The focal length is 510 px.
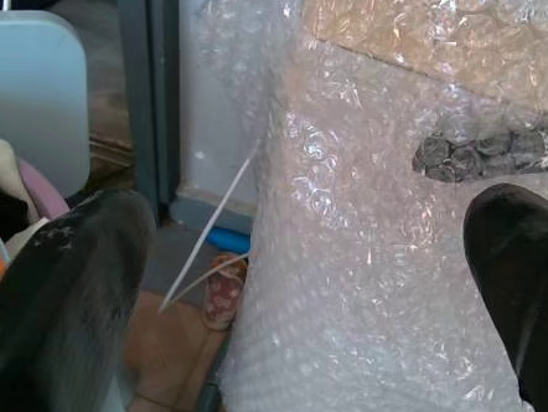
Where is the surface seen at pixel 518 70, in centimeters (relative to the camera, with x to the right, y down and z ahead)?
(7.4, -4.1, 14.9)

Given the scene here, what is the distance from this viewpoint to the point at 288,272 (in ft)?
0.795

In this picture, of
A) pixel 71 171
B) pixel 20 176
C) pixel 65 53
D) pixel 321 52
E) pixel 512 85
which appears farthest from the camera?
pixel 71 171

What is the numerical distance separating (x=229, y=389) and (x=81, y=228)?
313mm

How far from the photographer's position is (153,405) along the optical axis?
2.839 ft

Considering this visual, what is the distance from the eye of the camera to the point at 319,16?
0.169m

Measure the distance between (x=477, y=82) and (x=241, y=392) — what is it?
0.863 ft

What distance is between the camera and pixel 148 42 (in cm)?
81.6

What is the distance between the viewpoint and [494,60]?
150mm

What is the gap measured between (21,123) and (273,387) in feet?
1.075

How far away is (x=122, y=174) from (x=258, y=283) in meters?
0.888

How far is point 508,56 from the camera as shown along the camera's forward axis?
14.8 centimetres

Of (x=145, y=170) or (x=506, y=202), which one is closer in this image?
(x=506, y=202)

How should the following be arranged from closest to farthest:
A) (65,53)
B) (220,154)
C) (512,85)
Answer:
1. (512,85)
2. (65,53)
3. (220,154)

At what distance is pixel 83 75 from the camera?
0.453 metres

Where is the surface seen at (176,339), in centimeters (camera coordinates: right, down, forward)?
(-17.4, 24.1, 92.0)

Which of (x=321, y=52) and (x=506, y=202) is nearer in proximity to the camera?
(x=506, y=202)

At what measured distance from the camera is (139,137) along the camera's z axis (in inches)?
37.08

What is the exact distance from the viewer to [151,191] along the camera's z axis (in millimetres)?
1016

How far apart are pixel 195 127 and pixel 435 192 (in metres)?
0.792

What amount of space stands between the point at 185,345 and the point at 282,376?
67.1 centimetres

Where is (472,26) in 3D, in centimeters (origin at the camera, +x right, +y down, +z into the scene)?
(6.0, -5.4, 14.8)

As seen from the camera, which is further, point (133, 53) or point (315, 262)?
point (133, 53)
